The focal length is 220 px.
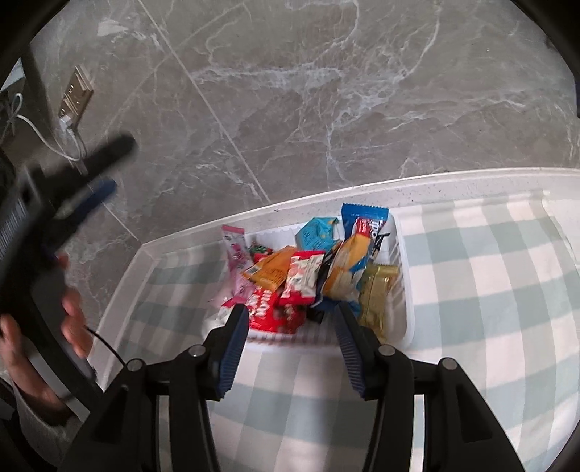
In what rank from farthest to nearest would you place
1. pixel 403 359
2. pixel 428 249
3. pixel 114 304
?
pixel 114 304 > pixel 428 249 > pixel 403 359

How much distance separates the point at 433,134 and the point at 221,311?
0.349 metres

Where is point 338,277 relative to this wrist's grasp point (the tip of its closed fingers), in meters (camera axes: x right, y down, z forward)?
(0.047, -0.011, 0.091)

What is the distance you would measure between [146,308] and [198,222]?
0.242m

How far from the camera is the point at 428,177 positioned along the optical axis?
0.251 meters

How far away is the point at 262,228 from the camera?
38.3cm

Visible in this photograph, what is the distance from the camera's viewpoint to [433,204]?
26.1cm

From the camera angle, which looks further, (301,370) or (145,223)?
(145,223)

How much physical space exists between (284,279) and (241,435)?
0.658 ft

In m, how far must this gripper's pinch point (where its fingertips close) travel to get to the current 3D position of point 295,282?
0.112

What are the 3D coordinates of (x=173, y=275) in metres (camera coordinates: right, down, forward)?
(-0.273, 0.055, 0.464)

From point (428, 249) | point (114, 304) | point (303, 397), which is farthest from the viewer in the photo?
point (114, 304)

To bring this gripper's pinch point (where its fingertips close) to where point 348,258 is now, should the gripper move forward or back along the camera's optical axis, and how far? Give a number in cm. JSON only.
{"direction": "forward", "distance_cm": 9.3}

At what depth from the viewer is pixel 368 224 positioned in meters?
0.233

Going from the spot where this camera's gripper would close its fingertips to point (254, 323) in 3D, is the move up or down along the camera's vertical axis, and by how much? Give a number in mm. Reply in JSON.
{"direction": "down", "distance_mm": 47}

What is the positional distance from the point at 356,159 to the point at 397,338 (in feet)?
0.721

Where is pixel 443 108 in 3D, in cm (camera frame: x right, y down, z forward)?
(17.8, -16.7, 17.3)

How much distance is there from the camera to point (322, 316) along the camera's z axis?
0.237 meters

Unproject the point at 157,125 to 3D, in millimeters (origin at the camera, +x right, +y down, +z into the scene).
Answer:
(-210, -197, 261)

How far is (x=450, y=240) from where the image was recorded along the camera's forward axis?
0.776 ft

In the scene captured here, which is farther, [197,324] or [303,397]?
[197,324]

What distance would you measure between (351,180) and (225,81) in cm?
21.5

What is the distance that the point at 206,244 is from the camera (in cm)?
45.3

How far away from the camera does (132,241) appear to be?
20.78 inches

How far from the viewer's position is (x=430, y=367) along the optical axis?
6.7cm

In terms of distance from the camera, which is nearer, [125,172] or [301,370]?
[301,370]

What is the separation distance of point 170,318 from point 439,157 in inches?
20.37
